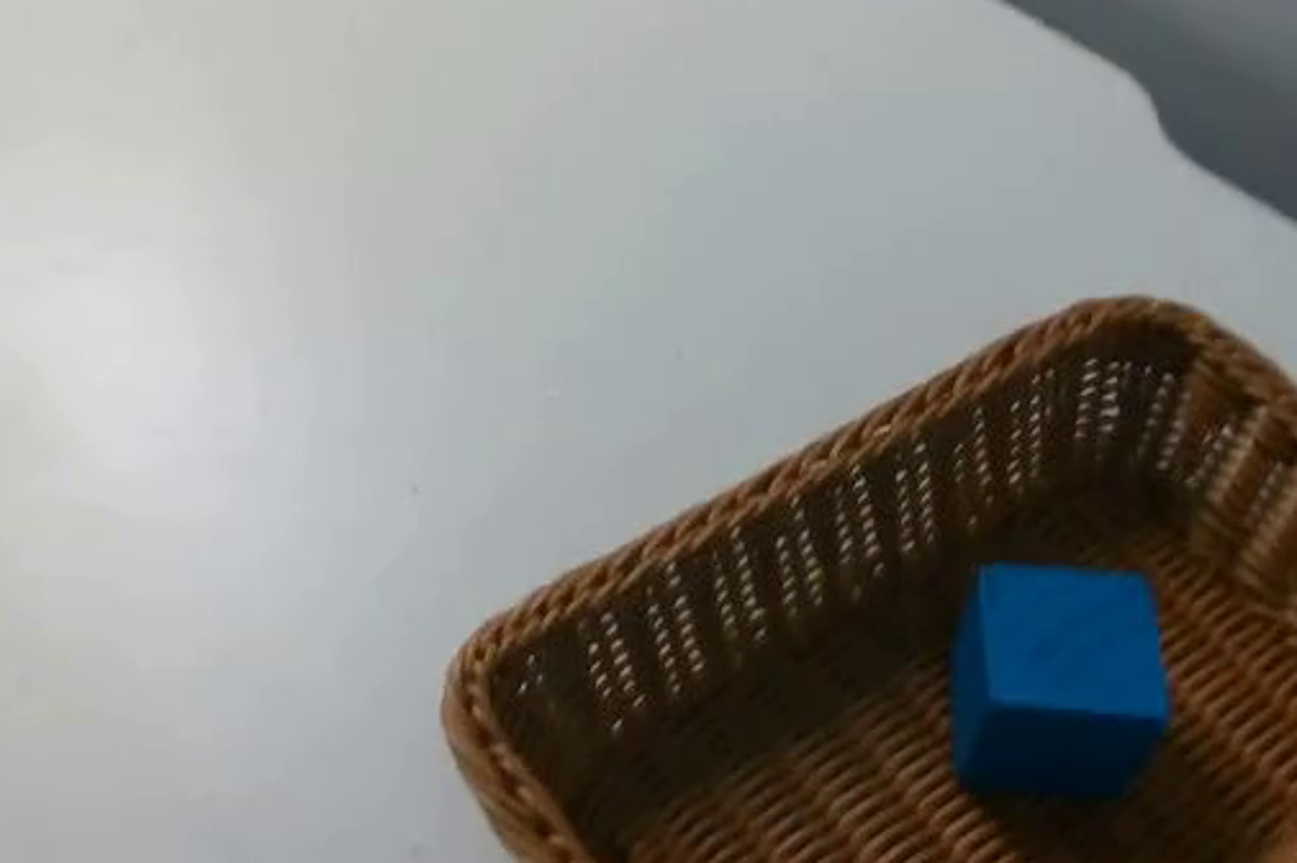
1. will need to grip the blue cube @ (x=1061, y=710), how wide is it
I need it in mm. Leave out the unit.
64
